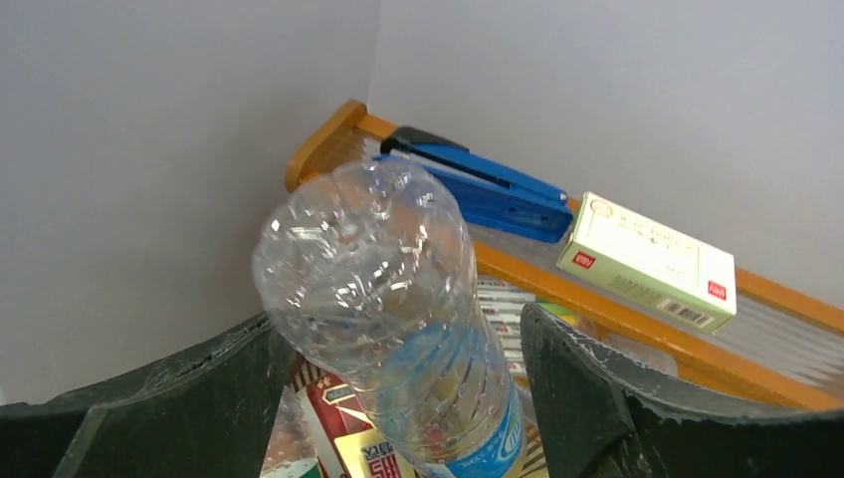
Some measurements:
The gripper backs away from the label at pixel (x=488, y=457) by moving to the left.
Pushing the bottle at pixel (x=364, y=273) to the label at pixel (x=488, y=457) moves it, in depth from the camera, farther
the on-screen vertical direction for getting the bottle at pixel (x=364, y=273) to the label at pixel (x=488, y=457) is down
